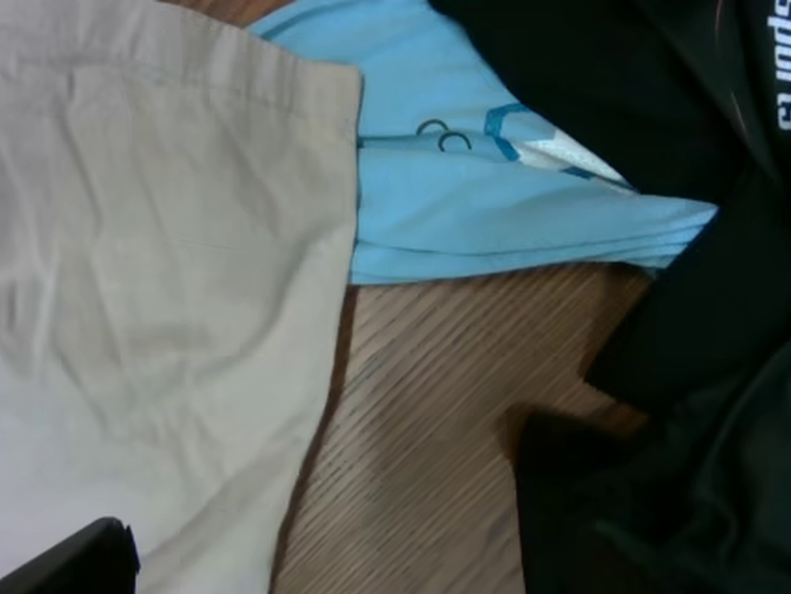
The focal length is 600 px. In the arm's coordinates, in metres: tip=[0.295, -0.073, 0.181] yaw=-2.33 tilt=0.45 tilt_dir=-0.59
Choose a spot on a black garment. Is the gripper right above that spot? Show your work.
Black garment: at (777, 502)
Where the gripper would land: (386, 410)
Error right in the picture: about 0.163 m
Error up in the picture: about -0.033 m
Picture right, in the arm's axes = (cos(yaw), sin(yaw)) = (cos(-2.33), sin(-2.33)) = (-0.688, -0.725)
Picture up, in the arm's axes = (-sin(yaw), cos(yaw)) = (0.725, -0.688)
Move = error right * picture right + error up * picture up = 0.163 * (-0.688, -0.725) + (-0.033) * (0.725, -0.688) = (-0.136, -0.095) m
New position = tip + move = (0.295, -0.073) + (-0.136, -0.095) = (0.159, -0.168) m
Length of the move = sqrt((-0.136)^2 + (-0.095)^2) = 0.166 m
Lined up (within 0.02 m)? 0.166 >= 0.02, so no
